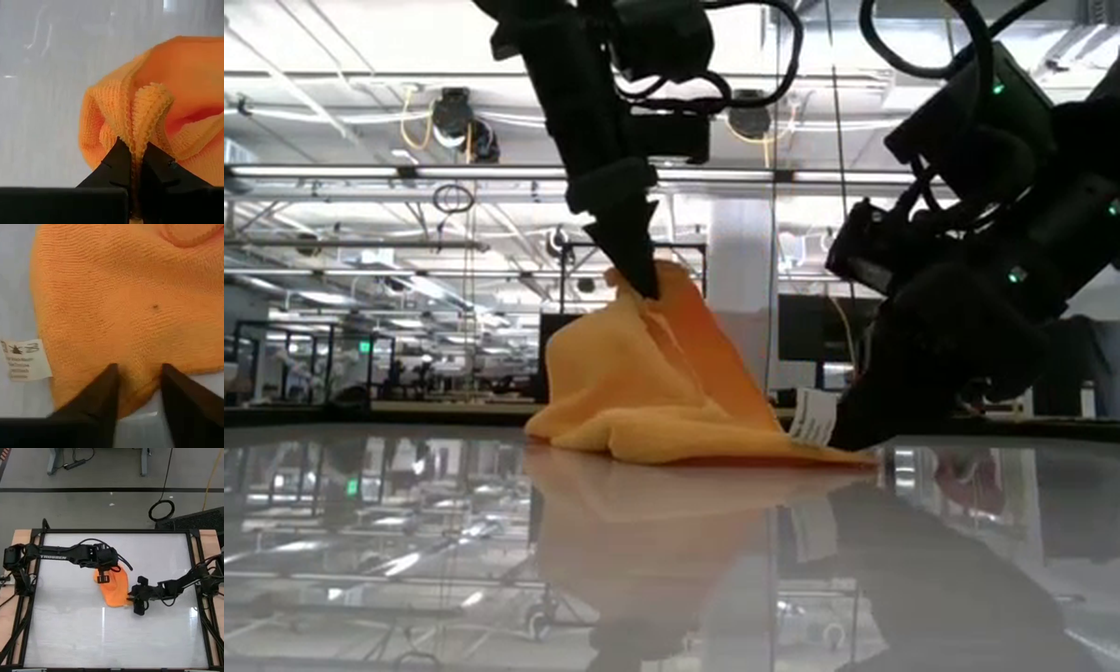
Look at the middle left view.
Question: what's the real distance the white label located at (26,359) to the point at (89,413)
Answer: Roughly 5.8 centimetres.

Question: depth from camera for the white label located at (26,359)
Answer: 10.6 centimetres or so.

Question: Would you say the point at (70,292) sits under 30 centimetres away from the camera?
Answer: yes

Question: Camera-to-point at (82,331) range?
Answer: 11.5 centimetres.

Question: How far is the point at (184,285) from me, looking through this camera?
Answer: It's 12.2 centimetres away.

